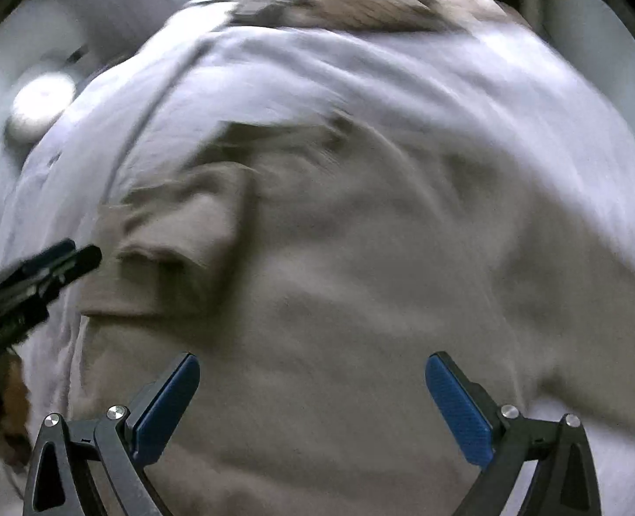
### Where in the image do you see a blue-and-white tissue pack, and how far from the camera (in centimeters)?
No blue-and-white tissue pack in view.

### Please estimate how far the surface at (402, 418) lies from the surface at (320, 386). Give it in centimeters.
5.6

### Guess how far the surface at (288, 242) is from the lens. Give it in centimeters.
20.1

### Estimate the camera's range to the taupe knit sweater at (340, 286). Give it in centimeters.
17.9

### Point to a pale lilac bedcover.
(275, 76)

